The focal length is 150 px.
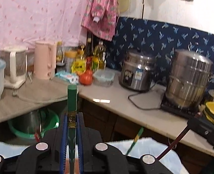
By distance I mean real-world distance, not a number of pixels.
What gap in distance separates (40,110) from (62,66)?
0.405 m

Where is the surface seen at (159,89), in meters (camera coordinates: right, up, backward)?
(0.445, -0.027, -1.238)

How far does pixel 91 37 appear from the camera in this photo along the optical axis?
1.292m

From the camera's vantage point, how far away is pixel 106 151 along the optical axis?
0.244ft

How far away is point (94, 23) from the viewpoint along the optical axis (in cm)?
124.8

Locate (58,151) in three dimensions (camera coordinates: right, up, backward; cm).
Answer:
(-2.5, -3.5, -7.4)

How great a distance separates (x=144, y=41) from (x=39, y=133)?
3.523 ft

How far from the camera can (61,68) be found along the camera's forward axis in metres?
1.133

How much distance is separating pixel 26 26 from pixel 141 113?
889mm

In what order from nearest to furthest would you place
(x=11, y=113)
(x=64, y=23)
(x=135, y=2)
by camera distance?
(x=11, y=113), (x=64, y=23), (x=135, y=2)

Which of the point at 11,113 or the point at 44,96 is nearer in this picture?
the point at 11,113

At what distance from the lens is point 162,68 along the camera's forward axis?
1.240 meters

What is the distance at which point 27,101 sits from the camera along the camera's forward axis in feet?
2.182

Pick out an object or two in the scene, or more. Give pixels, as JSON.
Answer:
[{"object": "green chopstick", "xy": [72, 99]}]

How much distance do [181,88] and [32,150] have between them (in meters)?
0.896

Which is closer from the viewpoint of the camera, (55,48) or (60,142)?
(60,142)

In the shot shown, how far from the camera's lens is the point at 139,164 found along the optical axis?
0.070 m

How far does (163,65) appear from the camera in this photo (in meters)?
1.226
